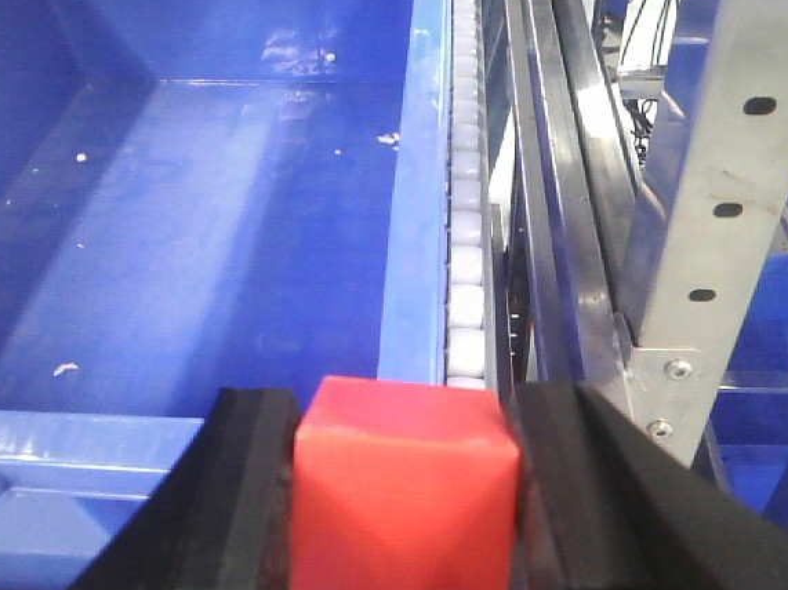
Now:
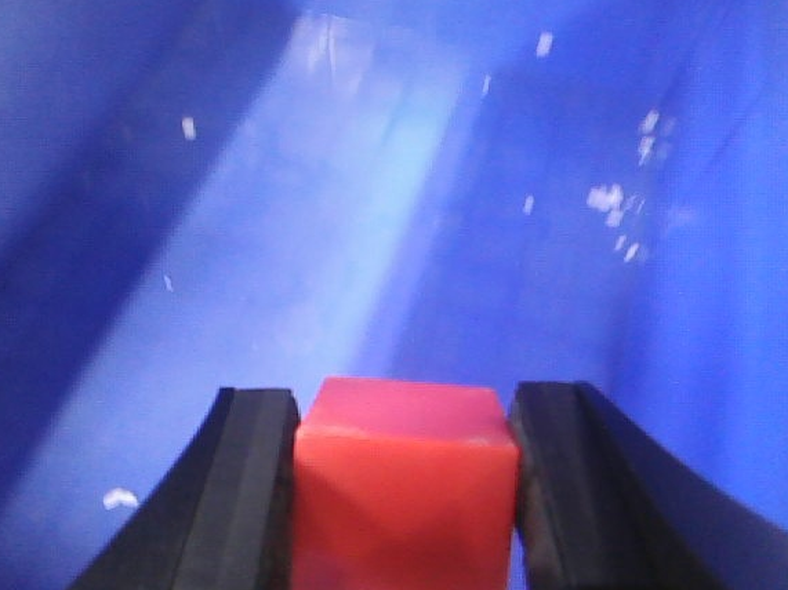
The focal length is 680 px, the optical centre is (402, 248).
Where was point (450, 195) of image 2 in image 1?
[281, 159]
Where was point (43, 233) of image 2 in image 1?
out of view
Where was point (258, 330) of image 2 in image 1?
[152, 258]
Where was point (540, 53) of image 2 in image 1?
[327, 64]
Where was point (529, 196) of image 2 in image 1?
[336, 149]
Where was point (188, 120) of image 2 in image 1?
[80, 153]
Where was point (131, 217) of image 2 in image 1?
[46, 216]
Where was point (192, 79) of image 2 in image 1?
[79, 131]
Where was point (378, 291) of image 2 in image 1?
[237, 220]
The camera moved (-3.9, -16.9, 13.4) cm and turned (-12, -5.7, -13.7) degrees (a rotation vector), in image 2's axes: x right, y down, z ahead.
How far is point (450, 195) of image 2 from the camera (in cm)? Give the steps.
Same point in image 1: (281, 159)
Lens distortion: small
With the camera's turn undone = (281, 159) rotated by (12, 5.7, 13.7) degrees = (388, -9)
Parallax in y = -9 − 195 = -204 px
Pixels from centre = -9 − 248 = -257 px
Depth = (focal length × move down − pixels from centre × move ahead) / parallax = (680 × (-16.9) − (-257) × 13.4) / (-204) = (-11492 − (-3443.8)) / (-204) = -8048.2 / (-204) = 39.5 cm
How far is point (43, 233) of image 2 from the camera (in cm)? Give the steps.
Same point in image 1: out of view, so can't triangulate
Depth ≈ 36.6 cm
